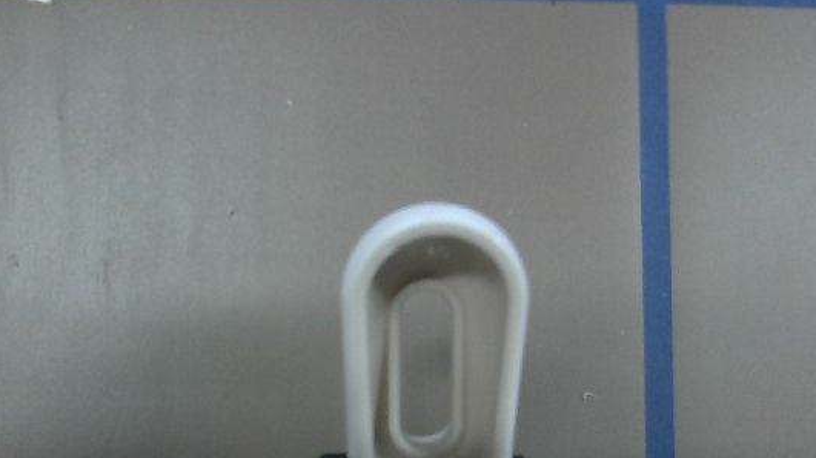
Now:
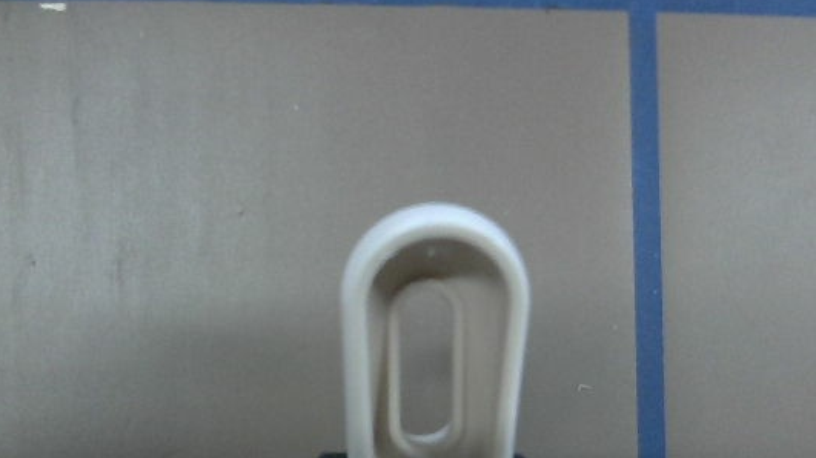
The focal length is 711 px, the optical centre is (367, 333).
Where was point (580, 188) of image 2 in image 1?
[585, 187]
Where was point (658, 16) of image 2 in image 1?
[668, 7]
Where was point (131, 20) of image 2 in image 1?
[119, 12]
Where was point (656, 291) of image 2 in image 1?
[665, 294]
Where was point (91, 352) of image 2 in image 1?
[76, 356]
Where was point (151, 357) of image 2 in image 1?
[138, 361]
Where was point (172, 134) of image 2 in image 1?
[162, 130]
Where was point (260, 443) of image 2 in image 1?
[251, 451]
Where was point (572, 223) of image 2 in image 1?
[577, 223]
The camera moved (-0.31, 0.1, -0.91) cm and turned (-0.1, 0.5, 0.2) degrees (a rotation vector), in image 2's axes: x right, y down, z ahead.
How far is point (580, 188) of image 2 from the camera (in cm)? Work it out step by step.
Match in image 1: (585, 187)
Lens distortion: small
Without the rotation = (585, 187) rotated by (0.1, -0.5, -0.2) degrees = (578, 185)
Parallax in y = 185 - 188 = -3 px, too small to triangulate
Estimated depth ≈ 24.0 cm
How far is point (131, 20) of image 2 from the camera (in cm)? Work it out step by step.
Match in image 1: (119, 12)
Lens distortion: small
Without the rotation = (119, 12) rotated by (0.1, -0.5, -0.2) degrees = (111, 10)
Parallax in x = 111 - 131 = -20 px
Pixels from centre = 111 - 367 = -256 px
Depth = (focal length * move right - pixels from centre * move ahead) / parallax = (711 * (-0.31) - (-256) * (-0.91)) / (-20) = (-220.41 - 232.96) / (-20) = -453.37 / (-20) = 22.7 cm
